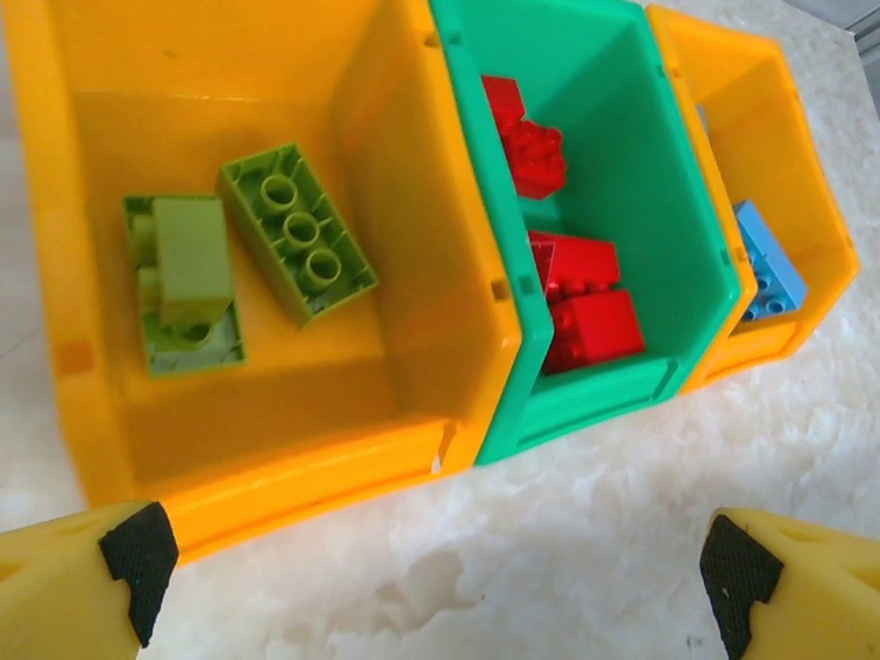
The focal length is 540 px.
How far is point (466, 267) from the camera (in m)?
0.18
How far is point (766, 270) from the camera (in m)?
0.28
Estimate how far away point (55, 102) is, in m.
0.14
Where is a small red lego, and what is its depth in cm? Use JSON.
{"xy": [575, 267], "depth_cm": 24.9}
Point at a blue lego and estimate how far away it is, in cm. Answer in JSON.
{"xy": [780, 282], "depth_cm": 28.3}
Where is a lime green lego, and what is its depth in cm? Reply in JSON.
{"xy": [310, 257], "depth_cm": 20.1}
